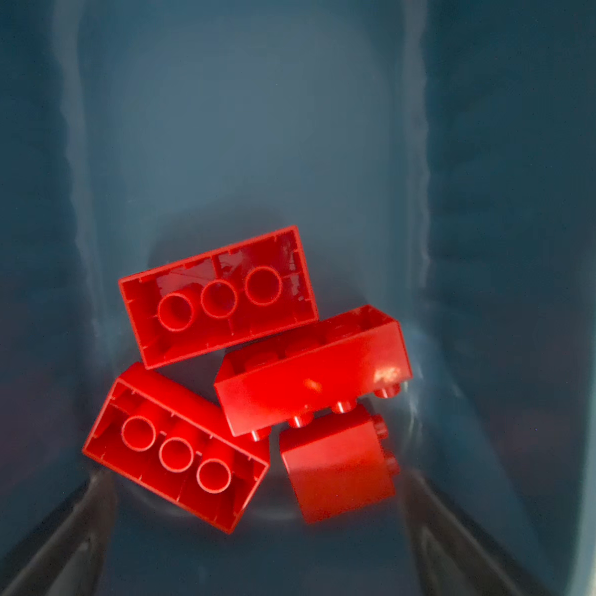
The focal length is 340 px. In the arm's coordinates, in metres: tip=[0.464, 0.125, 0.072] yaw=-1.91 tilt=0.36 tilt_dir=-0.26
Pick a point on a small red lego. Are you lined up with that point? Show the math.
Small red lego: pixel (340, 466)
Going straight down, the gripper lands at: (256, 444)
Gap right in the picture ≈ 0.033 m
Gap up in the picture ≈ -0.016 m
Picture right, in the arm's axes = (cos(yaw), sin(yaw)) = (cos(-1.91), sin(-1.91)) = (-0.333, -0.943)
Picture up, in the arm's axes = (-sin(yaw), cos(yaw)) = (0.943, -0.333)
Move = gap right × picture right + gap up × picture up = 0.033 × (-0.333, -0.943) + (-0.016) × (0.943, -0.333) = (-0.026, -0.026) m
Goal = tip + move = (0.464, 0.125) + (-0.026, -0.026) = (0.438, 0.099) m
Distance to move = √((-0.026)² + (-0.026)²) = 0.037 m
Lined up (within 0.02 m)? 0.037 ≥ 0.02, so no
